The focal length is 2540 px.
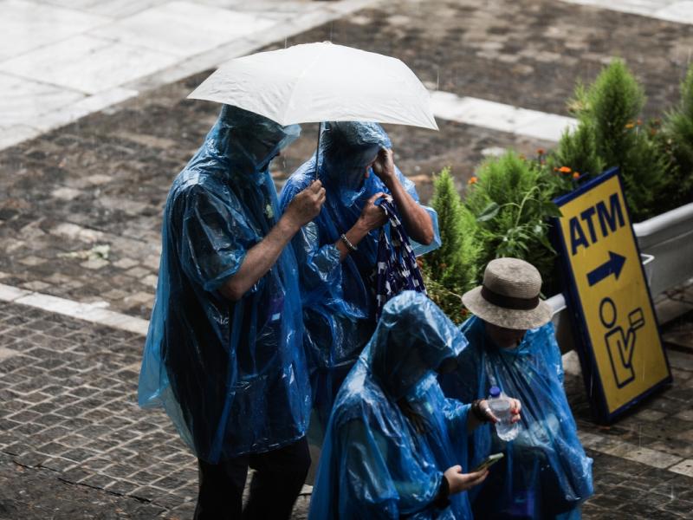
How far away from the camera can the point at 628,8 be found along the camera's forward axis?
3078 cm

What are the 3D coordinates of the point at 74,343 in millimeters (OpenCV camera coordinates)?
(-1634, 501, 15203)

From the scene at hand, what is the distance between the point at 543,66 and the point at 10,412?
13.9 metres

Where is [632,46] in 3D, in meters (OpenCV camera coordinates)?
(3.16, -2.35, 27.94)

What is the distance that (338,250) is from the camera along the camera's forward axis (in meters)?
10.3

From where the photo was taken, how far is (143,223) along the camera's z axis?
1891cm

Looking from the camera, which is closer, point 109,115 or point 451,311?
point 451,311

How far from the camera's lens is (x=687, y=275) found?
53.9ft

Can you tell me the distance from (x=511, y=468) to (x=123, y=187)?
34.5 ft

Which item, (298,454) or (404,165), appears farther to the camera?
(404,165)

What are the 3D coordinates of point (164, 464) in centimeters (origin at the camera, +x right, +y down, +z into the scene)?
(-91, 102, 1271)

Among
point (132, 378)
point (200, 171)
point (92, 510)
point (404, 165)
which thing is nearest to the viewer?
point (200, 171)

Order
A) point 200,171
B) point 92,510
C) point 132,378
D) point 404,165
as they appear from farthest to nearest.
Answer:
point 404,165 > point 132,378 > point 92,510 > point 200,171

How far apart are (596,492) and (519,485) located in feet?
8.59

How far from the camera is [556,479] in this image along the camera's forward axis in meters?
9.98

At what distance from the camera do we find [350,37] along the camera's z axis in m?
27.7

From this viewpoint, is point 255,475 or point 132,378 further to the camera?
point 132,378

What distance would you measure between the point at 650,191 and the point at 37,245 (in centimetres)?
436

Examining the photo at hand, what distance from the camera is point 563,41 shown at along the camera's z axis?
28141 millimetres

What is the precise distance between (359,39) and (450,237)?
14.2 meters

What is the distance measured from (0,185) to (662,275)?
6.12 metres

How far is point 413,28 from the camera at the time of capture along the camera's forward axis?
94.0 ft

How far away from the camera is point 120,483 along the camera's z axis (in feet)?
40.2
